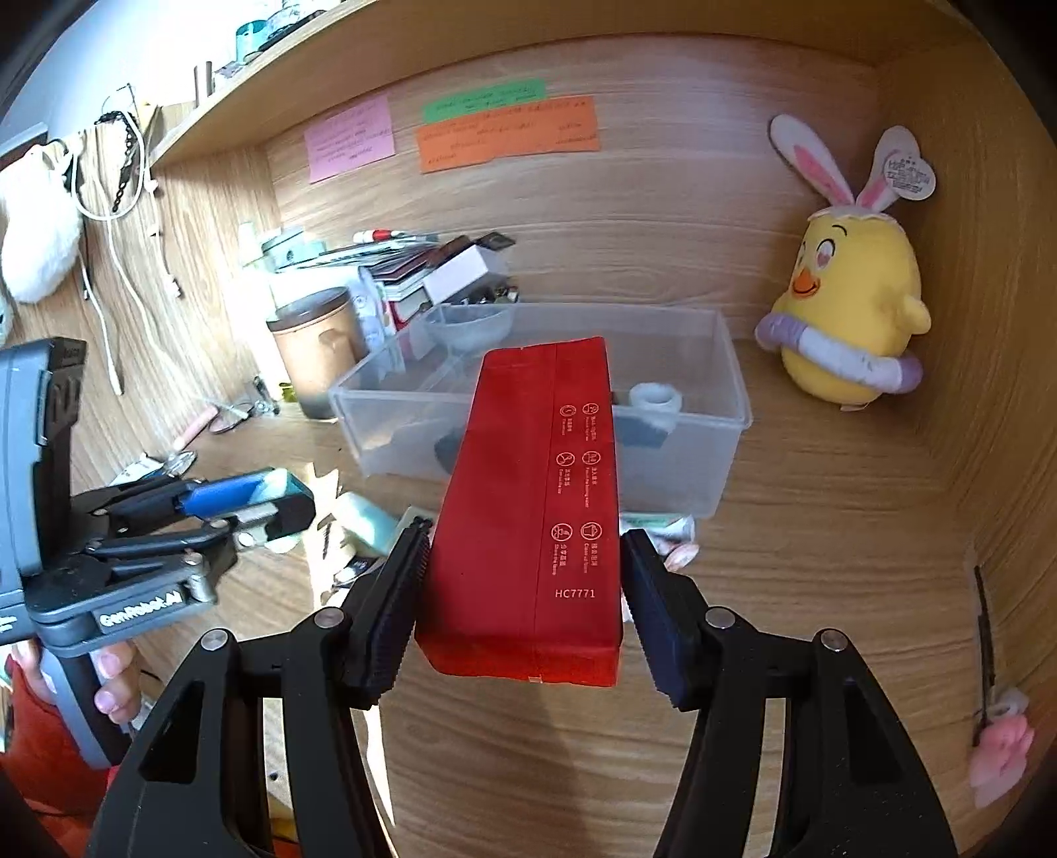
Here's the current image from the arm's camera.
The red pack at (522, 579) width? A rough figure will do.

Approximately 2 inches.

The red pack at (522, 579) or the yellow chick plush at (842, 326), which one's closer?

The red pack.

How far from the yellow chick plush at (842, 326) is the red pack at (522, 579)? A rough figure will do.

Approximately 12 inches.

